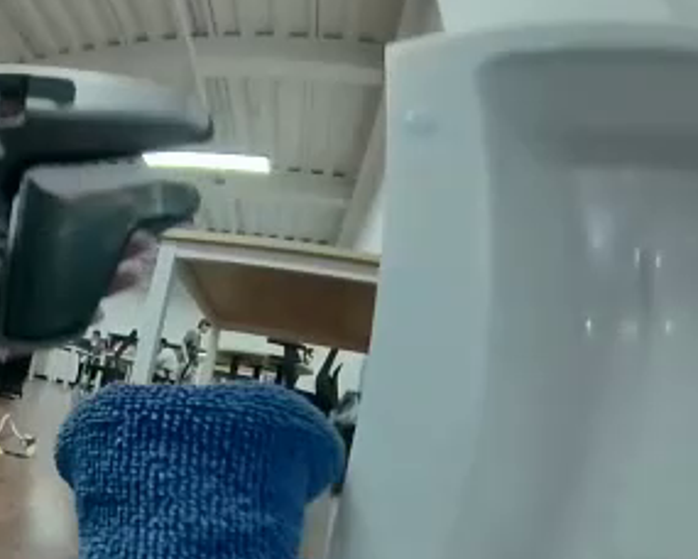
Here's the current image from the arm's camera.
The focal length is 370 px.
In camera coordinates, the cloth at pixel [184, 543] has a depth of 5.6 cm.
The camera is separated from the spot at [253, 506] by 6.9 cm.
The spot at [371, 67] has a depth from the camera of 290.7 cm.
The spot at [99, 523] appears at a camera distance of 5.2 cm.
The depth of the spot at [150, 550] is 5.2 cm.
